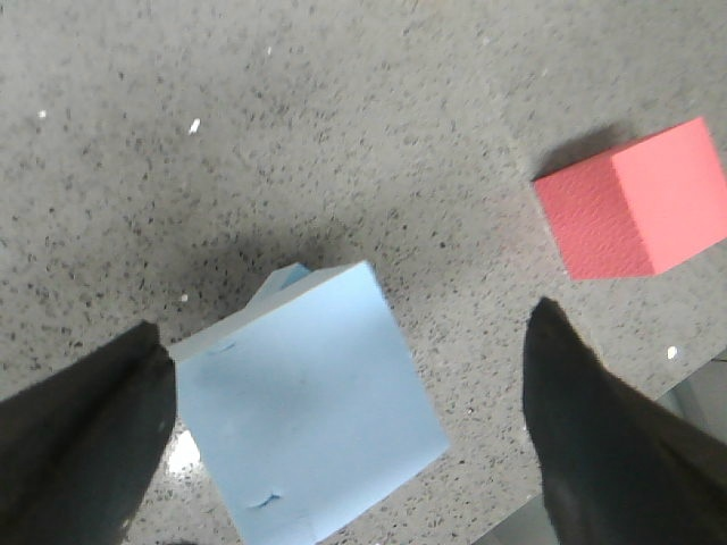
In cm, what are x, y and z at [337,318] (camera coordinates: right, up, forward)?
(-0.7, -2.0, 15.2)

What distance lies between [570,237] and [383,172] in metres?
0.107

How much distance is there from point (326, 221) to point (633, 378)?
200 millimetres

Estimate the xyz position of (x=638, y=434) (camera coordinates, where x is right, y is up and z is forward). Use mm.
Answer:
(36, -25, 74)

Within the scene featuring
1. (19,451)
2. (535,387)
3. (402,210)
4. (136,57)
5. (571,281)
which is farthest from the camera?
(571,281)

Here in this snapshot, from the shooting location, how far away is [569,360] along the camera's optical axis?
0.093 m

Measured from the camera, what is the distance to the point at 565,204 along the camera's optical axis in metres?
0.294

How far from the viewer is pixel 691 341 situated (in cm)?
33.9

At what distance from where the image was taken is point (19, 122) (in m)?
0.236

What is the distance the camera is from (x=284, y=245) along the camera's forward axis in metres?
0.267

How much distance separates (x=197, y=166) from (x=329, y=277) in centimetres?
13.0

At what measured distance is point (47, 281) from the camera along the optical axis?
0.234 m

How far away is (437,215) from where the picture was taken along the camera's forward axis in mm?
294

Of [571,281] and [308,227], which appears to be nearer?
[308,227]

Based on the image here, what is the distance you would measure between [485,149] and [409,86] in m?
0.054

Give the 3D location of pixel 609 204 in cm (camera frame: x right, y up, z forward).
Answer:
(11.7, 2.0, 26.7)

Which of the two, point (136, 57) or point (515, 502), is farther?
point (515, 502)

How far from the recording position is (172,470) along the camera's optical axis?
24.3 cm

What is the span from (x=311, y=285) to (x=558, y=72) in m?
0.240

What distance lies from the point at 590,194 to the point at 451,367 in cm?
11.1

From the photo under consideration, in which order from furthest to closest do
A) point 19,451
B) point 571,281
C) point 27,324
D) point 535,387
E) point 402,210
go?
point 571,281
point 402,210
point 27,324
point 535,387
point 19,451

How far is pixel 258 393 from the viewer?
0.144 metres

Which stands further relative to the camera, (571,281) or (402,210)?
(571,281)
